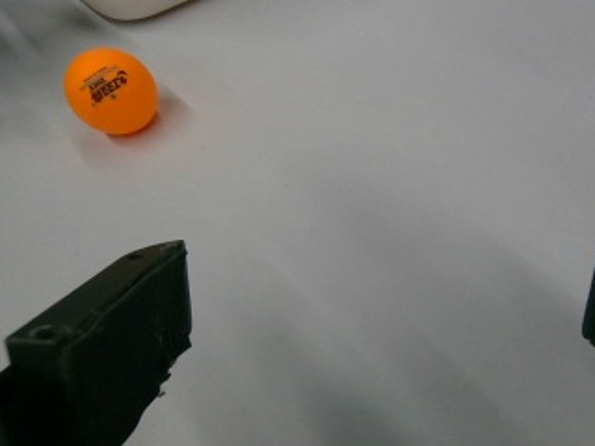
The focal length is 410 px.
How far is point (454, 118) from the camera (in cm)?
19.9
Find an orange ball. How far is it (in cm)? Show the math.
Location: (108, 80)
Edges: (82, 119), (140, 62)
Span in the image = sqrt((140 - 82)^2 + (119 - 62)^2) = 81 px
Actual span ≈ 3.8 cm
Distance from the camera = focal length * actual span / span in the image = 410 * 3.8 / 81 = 19.2 cm
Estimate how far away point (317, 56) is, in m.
0.239
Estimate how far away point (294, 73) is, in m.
0.231
